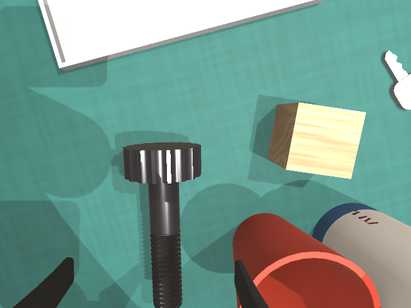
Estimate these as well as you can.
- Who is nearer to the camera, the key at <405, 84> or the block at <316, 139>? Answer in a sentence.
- Of the block at <316, 139> and the key at <405, 84>, the one nearer the lens is the block.
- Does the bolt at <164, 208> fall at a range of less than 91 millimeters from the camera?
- nope
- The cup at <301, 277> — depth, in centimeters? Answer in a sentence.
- The range from the camera to the cup at <301, 277> is 19.7 centimeters.
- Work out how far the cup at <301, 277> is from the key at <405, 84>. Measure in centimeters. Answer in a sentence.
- The distance from the cup at <301, 277> to the key at <405, 84> is 14.8 centimeters.
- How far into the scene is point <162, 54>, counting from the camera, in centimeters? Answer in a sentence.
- From where the picture was taken, point <162, 54> is about 19.4 centimeters away.
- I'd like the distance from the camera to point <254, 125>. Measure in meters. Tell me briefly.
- The camera is separated from point <254, 125> by 0.205 meters.
